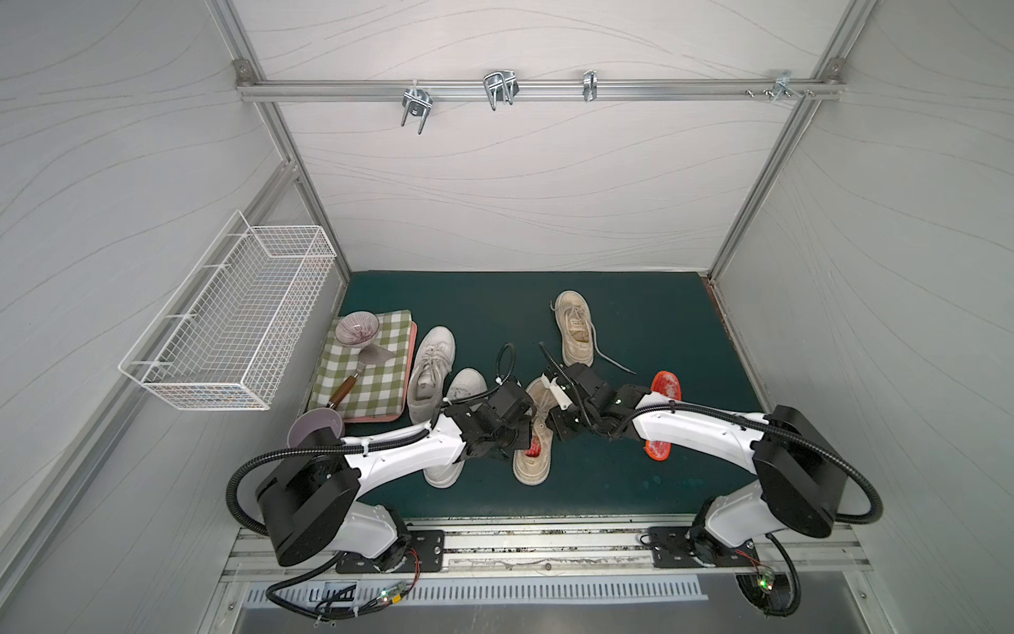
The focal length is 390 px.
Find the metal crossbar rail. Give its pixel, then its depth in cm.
(246, 90), 78.0 cm
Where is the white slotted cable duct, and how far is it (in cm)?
(319, 596), 71.3 cm
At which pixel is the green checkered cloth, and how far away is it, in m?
(381, 389), 0.976 m
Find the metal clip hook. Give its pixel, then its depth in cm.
(590, 90), 79.0 cm
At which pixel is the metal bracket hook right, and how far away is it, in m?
(782, 83), 0.775 m
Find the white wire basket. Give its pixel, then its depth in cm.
(222, 341), 68.8 cm
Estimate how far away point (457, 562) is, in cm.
74.3
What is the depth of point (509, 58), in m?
0.790
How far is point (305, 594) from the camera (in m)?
0.714
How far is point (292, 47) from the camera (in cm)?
78.5
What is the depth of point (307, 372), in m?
1.033
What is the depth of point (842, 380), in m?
0.788
